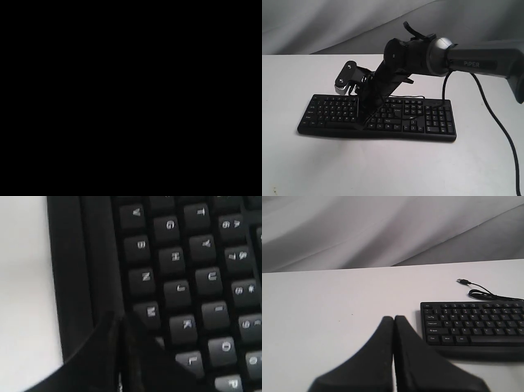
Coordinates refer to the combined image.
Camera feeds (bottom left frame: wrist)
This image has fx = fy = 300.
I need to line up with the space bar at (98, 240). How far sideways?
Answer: left by 1.2 centimetres
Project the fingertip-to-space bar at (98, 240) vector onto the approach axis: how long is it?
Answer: roughly 6.8 centimetres
